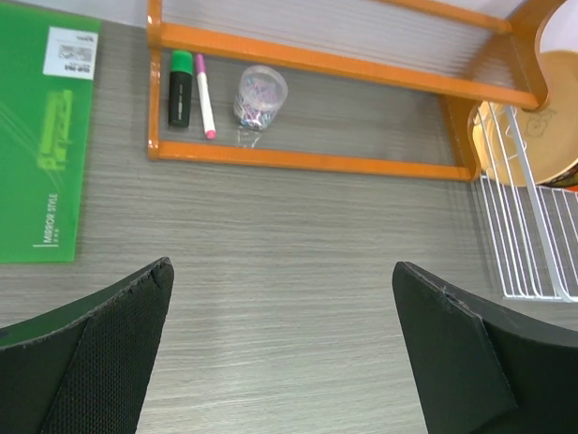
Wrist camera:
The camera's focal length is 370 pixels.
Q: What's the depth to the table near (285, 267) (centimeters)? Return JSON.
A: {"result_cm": 45.2}
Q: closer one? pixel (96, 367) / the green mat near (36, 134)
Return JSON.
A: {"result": "pixel (96, 367)"}
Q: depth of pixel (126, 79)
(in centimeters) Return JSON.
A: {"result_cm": 46.8}
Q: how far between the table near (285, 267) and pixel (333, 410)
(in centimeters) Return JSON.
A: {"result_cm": 17.1}
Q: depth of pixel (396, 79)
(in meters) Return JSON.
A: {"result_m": 0.404}
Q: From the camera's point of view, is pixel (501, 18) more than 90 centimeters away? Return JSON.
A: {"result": false}
